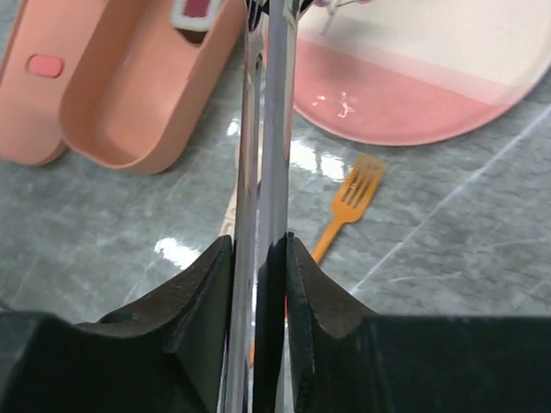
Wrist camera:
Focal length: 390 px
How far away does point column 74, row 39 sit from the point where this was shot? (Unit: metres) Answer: 0.356 m
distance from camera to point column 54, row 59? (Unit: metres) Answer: 0.357 m
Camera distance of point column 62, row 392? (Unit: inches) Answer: 1.5 in
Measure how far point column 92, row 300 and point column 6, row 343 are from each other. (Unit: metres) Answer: 0.331 m
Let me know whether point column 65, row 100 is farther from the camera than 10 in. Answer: Yes
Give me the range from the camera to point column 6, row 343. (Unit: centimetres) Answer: 3.3 cm
